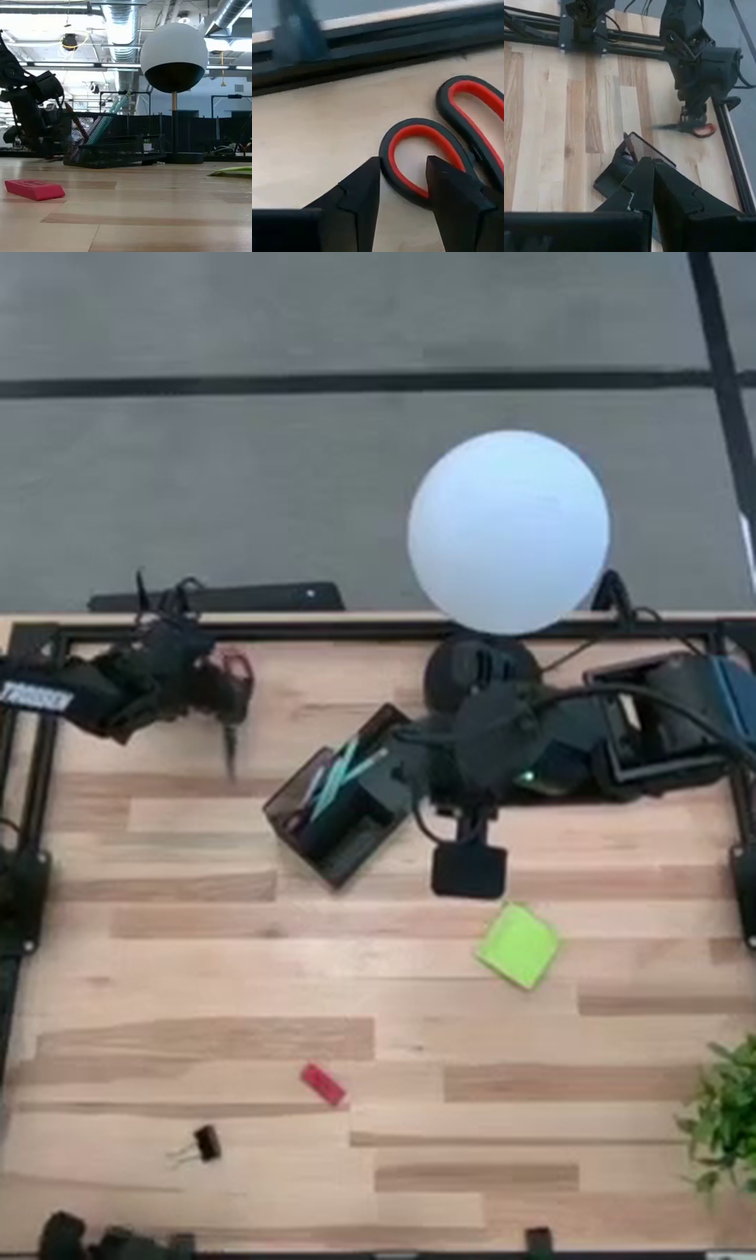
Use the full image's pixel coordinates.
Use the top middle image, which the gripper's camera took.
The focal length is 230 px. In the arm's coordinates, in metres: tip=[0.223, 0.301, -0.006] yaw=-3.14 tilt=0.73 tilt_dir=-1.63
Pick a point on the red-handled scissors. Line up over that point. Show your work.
Red-handled scissors: at (488, 140)
Going straight down, the gripper lands at: (405, 167)
Offset right in the picture ~ 0.040 m
Offset up in the picture ~ 0.012 m
Picture right, in the arm's axes = (cos(yaw), sin(yaw)) = (cos(-3.14), sin(-3.14)) = (-1.000, -0.002)
Picture up, in the arm's axes = (-sin(yaw), cos(yaw)) = (0.002, -1.000)
Move = offset right * picture right + offset up * picture up = 0.040 * (-1.000, -0.002) + 0.012 * (0.002, -1.000) = (-0.040, -0.012) m
Goal = tip + move = (0.223, 0.301) + (-0.040, -0.012) = (0.183, 0.289) m
Distance to move = sqrt((-0.040)**2 + (-0.012)**2) = 0.042 m
Lined up before the move (within 0.02 m)? 0.042 >= 0.02, so no
